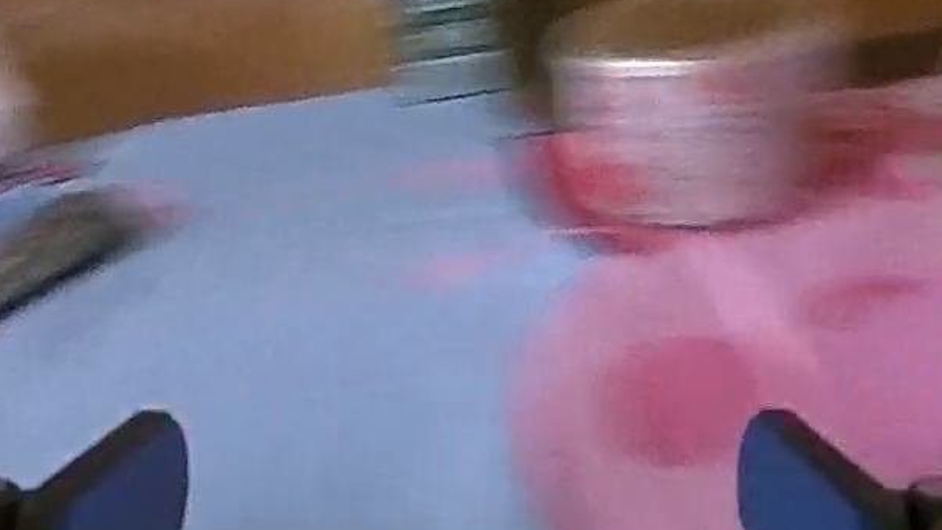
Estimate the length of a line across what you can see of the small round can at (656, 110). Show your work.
Real size ≈ 8.7 cm
Edges: (558, 120), (817, 96)
Size in the image = √((817 − 558)² + (120 − 96)²) = 260 px
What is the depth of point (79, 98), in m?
0.63
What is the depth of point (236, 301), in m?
0.38
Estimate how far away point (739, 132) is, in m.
0.35
